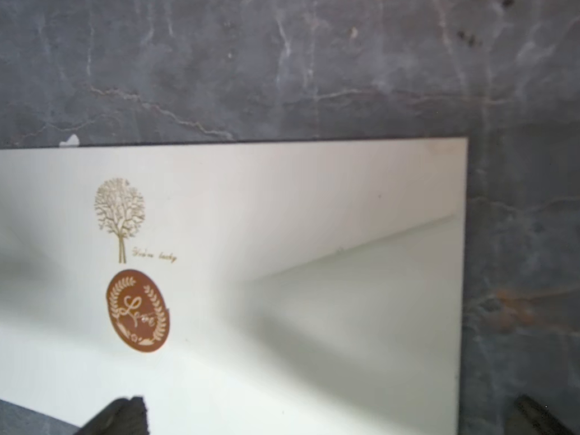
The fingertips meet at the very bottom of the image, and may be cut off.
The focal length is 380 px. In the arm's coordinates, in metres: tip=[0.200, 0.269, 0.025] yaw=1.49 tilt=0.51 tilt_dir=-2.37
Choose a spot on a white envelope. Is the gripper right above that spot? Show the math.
White envelope: pixel (295, 247)
Going straight down, the gripper lands at: (350, 375)
Gap right in the picture: about -0.018 m
Gap up in the picture: about 0.036 m
Picture right, in the arm's axes = (cos(yaw), sin(yaw)) = (cos(1.49), sin(1.49)) = (0.081, 0.997)
Picture up, in the arm's axes = (-sin(yaw), cos(yaw)) = (-0.997, 0.081)
Move = gap right * picture right + gap up * picture up = -0.018 * (0.081, 0.997) + 0.036 * (-0.997, 0.081) = (-0.037, -0.015) m
Goal = tip + move = (0.200, 0.269) + (-0.037, -0.015) = (0.163, 0.254) m
Length of the move = sqrt((-0.037)^2 + (-0.015)^2) = 0.040 m
Lined up (within 0.02 m)? 0.040 >= 0.02, so no
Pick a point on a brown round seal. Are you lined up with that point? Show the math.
Brown round seal: pixel (138, 310)
Going straight down, the gripper lands at: (350, 375)
Gap right in the picture: about -0.084 m
Gap up in the picture: about 0.006 m
Picture right, in the arm's axes = (cos(yaw), sin(yaw)) = (cos(1.49), sin(1.49)) = (0.081, 0.997)
Picture up, in the arm's axes = (-sin(yaw), cos(yaw)) = (-0.997, 0.081)
Move = gap right * picture right + gap up * picture up = -0.084 * (0.081, 0.997) + 0.006 * (-0.997, 0.081) = (-0.013, -0.083) m
Goal = tip + move = (0.200, 0.269) + (-0.013, -0.083) = (0.187, 0.186) m
Length of the move = sqrt((-0.013)^2 + (-0.083)^2) = 0.084 m
Lined up (within 0.02 m)? 0.084 >= 0.02, so no
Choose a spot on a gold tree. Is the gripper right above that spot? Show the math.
Gold tree: pixel (119, 200)
Going straight down, the gripper lands at: (350, 375)
Gap right in the picture: about -0.089 m
Gap up in the picture: about 0.045 m
Picture right, in the arm's axes = (cos(yaw), sin(yaw)) = (cos(1.49), sin(1.49)) = (0.081, 0.997)
Picture up, in the arm's axes = (-sin(yaw), cos(yaw)) = (-0.997, 0.081)
Move = gap right * picture right + gap up * picture up = -0.089 * (0.081, 0.997) + 0.045 * (-0.997, 0.081) = (-0.052, -0.085) m
Goal = tip + move = (0.200, 0.269) + (-0.052, -0.085) = (0.148, 0.184) m
Length of the move = sqrt((-0.052)^2 + (-0.085)^2) = 0.100 m
Lined up (within 0.02 m)? 0.100 >= 0.02, so no
